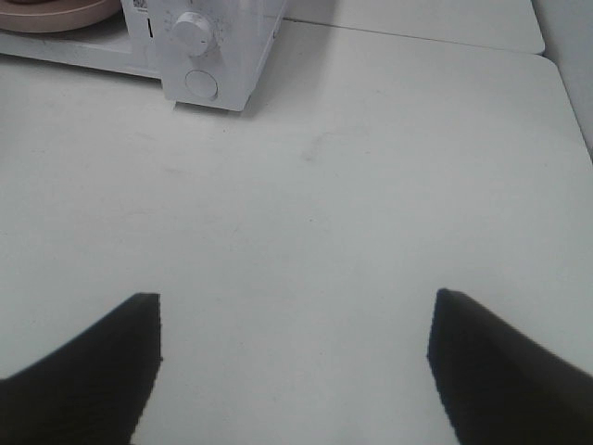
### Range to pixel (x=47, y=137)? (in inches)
Somewhere near 19.8 in.

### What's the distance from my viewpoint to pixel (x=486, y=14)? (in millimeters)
Around 733 mm.

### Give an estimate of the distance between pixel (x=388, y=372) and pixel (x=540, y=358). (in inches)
That's roughly 11.8 in.

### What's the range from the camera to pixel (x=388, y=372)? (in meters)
Pixel (x=388, y=372) sits about 0.363 m away.

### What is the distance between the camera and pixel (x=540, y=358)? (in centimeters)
8.5 cm or so.

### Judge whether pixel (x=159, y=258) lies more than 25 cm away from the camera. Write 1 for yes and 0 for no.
1

